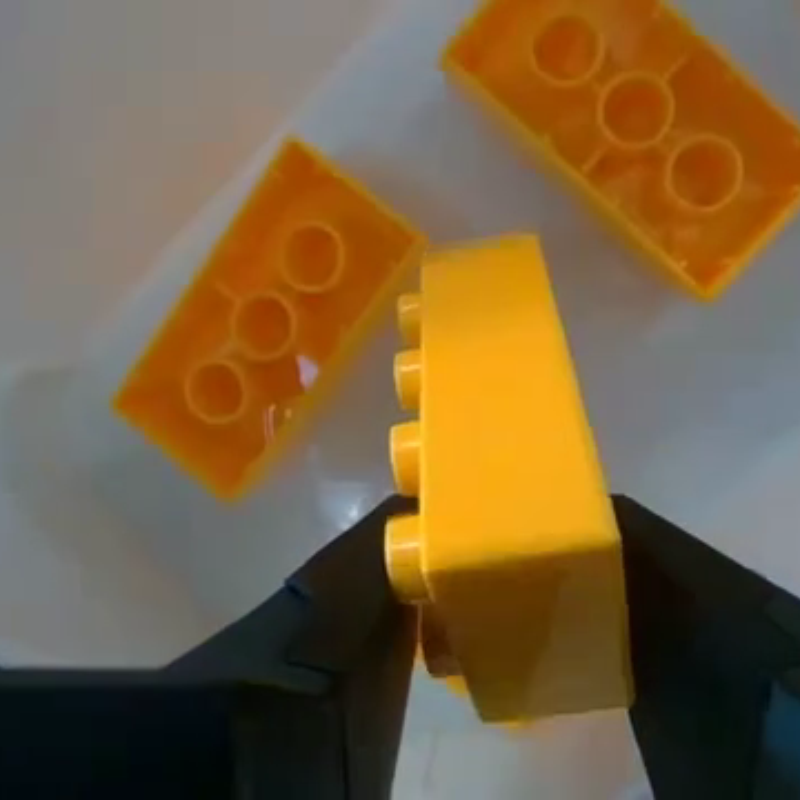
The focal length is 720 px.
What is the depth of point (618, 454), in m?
0.160
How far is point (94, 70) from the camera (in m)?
0.161
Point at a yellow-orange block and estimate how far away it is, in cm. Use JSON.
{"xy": [256, 343], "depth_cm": 14.3}
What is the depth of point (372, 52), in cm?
15.4
